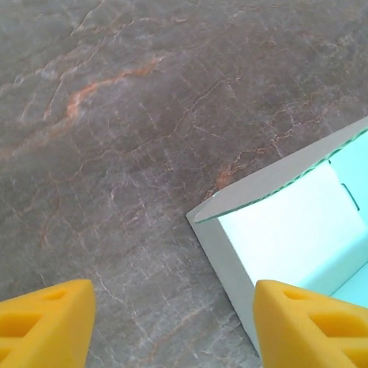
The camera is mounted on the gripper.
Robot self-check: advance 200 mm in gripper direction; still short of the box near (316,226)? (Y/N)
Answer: N.
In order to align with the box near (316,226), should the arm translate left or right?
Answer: Right.
